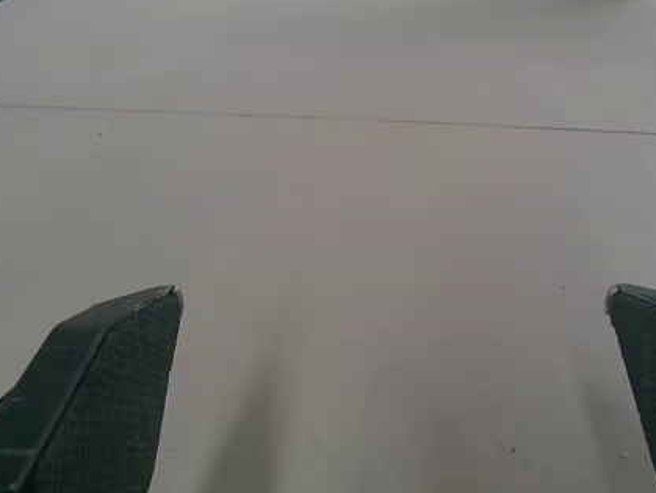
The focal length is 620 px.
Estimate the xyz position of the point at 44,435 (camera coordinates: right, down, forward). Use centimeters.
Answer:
(-2.8, 1.9, 6.0)

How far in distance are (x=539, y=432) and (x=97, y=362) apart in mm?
95

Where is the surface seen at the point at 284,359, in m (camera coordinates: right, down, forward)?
(-0.011, 0.028, 0.150)

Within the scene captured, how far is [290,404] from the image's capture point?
13.9 centimetres

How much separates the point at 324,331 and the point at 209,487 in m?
0.050

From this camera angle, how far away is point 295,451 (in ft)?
0.422

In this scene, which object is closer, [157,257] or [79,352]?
[79,352]

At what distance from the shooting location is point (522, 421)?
131 millimetres

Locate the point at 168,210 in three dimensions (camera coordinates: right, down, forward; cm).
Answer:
(-5.3, -1.2, 20.9)

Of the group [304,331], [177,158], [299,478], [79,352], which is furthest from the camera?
[177,158]

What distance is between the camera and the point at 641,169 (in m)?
0.214

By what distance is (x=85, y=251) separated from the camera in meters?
0.192

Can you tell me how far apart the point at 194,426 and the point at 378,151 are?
135 millimetres

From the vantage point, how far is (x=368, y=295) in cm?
16.8

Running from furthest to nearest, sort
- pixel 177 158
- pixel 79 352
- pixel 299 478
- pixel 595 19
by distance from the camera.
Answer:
1. pixel 595 19
2. pixel 177 158
3. pixel 299 478
4. pixel 79 352

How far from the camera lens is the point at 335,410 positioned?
0.449 feet

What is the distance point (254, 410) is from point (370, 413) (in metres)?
0.026

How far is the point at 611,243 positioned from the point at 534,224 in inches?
0.90

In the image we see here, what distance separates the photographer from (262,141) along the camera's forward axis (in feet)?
0.810

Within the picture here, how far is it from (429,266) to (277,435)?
6.9 centimetres

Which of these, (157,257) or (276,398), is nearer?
(276,398)

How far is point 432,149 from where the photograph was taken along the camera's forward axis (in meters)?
0.234
